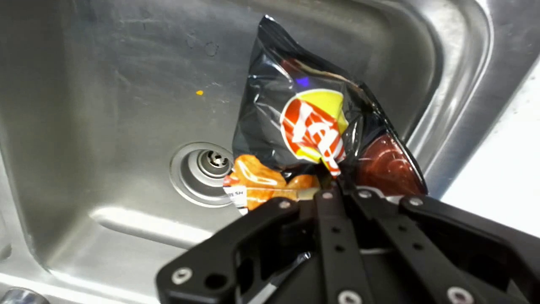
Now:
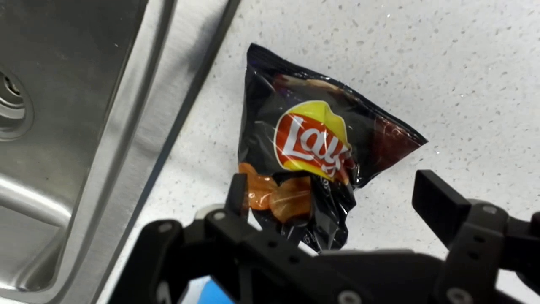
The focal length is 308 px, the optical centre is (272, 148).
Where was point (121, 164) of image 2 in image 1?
hidden
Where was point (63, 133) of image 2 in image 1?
hidden
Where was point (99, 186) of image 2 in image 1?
hidden
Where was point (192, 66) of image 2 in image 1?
[477, 128]
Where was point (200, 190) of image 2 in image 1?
hidden
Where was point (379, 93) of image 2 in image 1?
out of view
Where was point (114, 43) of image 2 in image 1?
hidden
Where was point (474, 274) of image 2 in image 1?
on the gripper
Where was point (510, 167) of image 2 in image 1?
out of view
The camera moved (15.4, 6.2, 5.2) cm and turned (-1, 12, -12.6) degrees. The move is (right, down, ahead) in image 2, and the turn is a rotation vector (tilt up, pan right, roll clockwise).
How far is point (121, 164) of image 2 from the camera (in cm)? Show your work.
In image 1: hidden, so can't triangulate
Depth ≈ 24.7 cm
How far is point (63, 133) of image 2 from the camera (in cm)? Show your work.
In image 1: hidden, so can't triangulate
Depth ≈ 38.8 cm
